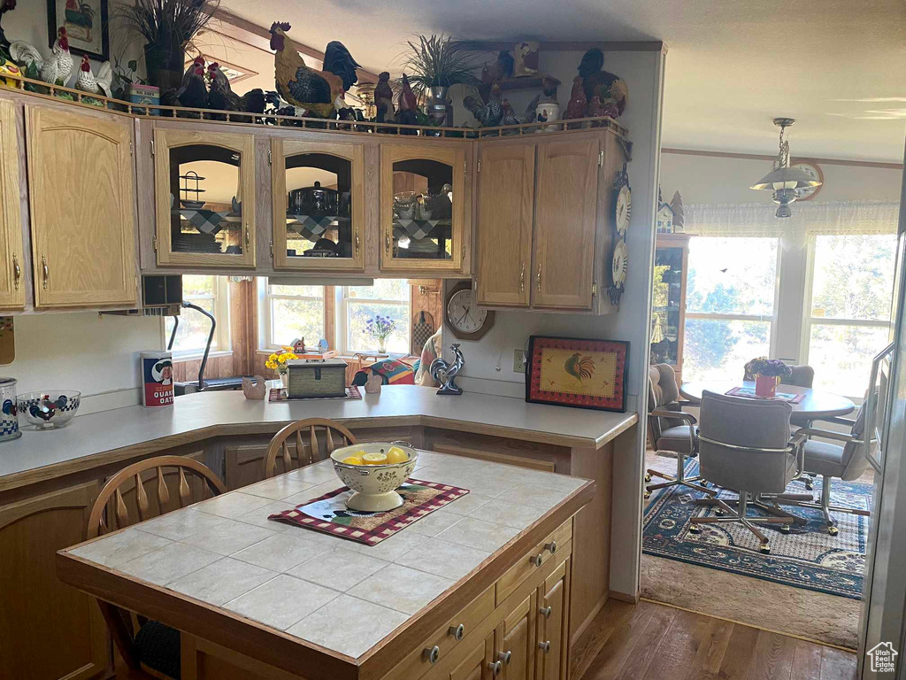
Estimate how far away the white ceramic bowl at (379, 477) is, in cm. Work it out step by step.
Edges: (330, 458), (417, 458)
Physical span ≈ 23.2 cm
Span in the image = 417 - 330 = 87 px
Focal length ≈ 670 px
Depth = focal length · physical span / span in the image = 670 · 23.2 / 87 = 178.7 cm
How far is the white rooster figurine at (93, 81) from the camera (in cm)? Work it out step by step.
Edges: (77, 72), (111, 80)
Physical span ≈ 13.8 cm
Span in the image = √((111 - 77)² + (80 - 72)²) = 35 px
Depth = focal length · physical span / span in the image = 670 · 13.8 / 35 = 264.2 cm
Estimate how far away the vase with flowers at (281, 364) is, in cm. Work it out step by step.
Edges: (266, 359), (286, 384)
Physical span ≈ 23.7 cm
Span in the image = √((286 - 266)² + (384 - 359)²) = 32 px
Depth = focal length · physical span / span in the image = 670 · 23.7 / 32 = 496.2 cm
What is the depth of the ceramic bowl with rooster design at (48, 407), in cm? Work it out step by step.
Edges: (17, 412), (79, 407)
Physical span ≈ 23.8 cm
Span in the image = √((79 - 17)² + (412 - 407)²) = 62 px
Depth = focal length · physical span / span in the image = 670 · 23.8 / 62 = 257.2 cm
